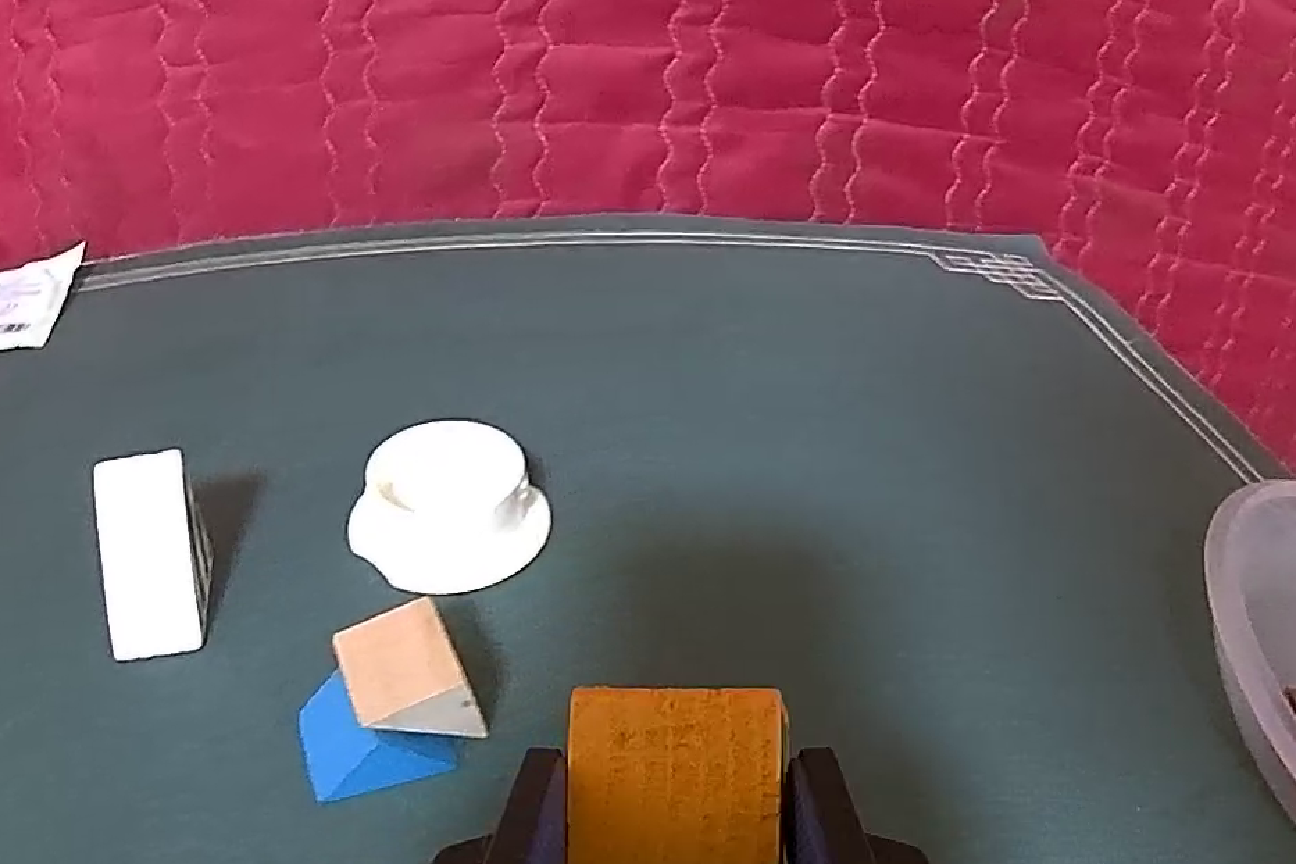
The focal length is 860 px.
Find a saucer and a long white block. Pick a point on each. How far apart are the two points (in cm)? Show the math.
Saucer: pixel (463, 564), depth ≈ 25.4 cm
Long white block: pixel (147, 552), depth ≈ 21.5 cm
Difference across the image ≈ 8.9 cm
Depth difference = 25.4 − 21.5 = 3.9 cm
Straight-line distance = √(difference across the image² + depth difference²) = √(8.9² + 3.9²) = 9.7 cm
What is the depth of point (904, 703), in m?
0.241
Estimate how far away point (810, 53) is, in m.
0.456
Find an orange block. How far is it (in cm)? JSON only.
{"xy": [674, 823], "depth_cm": 11.1}
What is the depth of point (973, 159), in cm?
51.7
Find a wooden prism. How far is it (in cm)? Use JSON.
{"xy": [403, 668], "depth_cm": 19.9}
